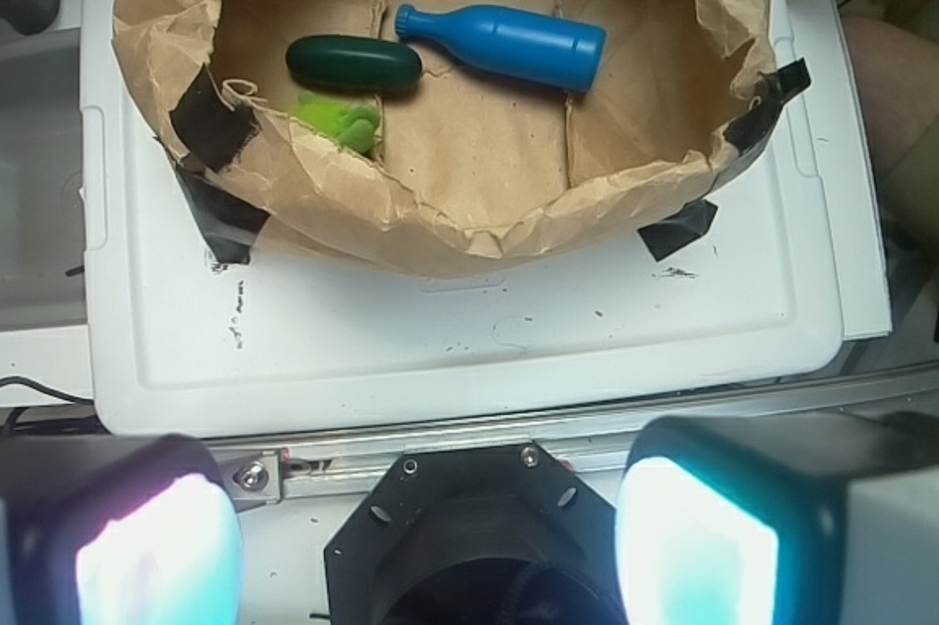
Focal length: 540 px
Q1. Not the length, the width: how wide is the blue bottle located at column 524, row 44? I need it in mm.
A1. Best guess: 32 mm.

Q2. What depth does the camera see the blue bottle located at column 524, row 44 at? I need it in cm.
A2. 26.9 cm, roughly.

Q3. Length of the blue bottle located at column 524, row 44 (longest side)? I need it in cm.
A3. It comes to about 10.9 cm.

